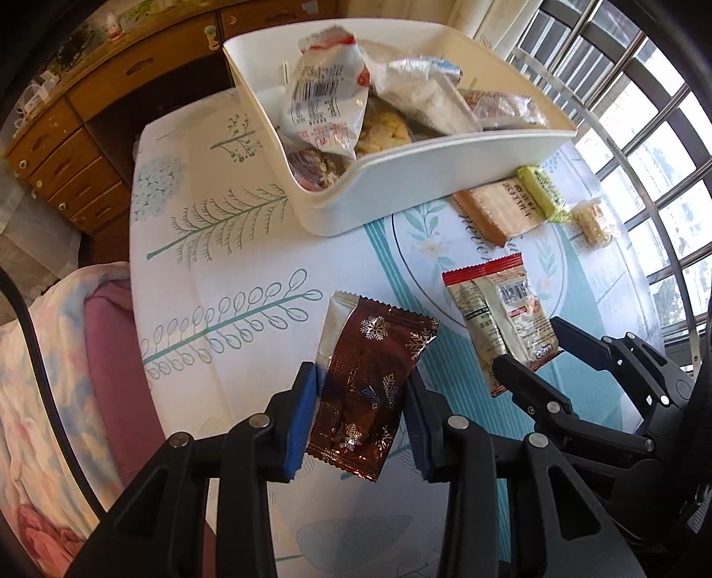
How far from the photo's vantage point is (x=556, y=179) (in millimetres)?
265

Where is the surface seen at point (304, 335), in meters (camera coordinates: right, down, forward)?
(-0.033, 0.023, 0.182)

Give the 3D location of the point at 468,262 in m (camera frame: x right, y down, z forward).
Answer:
(0.094, -0.032, 0.210)

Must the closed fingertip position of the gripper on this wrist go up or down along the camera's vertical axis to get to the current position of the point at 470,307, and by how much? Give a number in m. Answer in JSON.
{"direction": "up", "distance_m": 0.031}

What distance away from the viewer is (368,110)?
0.187 m

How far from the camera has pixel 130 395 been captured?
333mm

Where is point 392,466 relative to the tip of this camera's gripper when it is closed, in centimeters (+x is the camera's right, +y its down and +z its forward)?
(2.7, 7.9, 3.4)

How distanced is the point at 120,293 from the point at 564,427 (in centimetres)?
59.5

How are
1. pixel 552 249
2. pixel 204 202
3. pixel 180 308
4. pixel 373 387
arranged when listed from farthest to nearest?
pixel 552 249, pixel 204 202, pixel 180 308, pixel 373 387

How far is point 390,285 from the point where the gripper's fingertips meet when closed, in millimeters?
86

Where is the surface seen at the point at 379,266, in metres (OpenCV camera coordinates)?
(0.019, -0.026, 0.201)

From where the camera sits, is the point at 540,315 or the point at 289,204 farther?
the point at 289,204

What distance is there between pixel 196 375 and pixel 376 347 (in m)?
0.136

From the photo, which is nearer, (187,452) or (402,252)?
(187,452)

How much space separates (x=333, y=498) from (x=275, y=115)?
349mm

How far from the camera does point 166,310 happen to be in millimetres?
175

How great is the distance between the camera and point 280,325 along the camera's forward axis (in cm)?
18.2

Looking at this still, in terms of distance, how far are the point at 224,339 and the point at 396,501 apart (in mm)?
168

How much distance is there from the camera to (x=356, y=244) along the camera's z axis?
20.3 centimetres

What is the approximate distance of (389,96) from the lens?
0.156 meters

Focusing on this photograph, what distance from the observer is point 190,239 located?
191 millimetres

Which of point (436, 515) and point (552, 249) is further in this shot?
point (552, 249)

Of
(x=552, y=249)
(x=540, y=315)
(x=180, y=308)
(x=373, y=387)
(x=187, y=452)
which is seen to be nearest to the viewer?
(x=187, y=452)

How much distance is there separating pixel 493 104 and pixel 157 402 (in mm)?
378

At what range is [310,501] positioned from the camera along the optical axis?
152 millimetres

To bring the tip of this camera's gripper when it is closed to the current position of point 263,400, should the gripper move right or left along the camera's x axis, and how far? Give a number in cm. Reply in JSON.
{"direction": "left", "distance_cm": 6.0}

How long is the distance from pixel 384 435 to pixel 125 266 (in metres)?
0.556
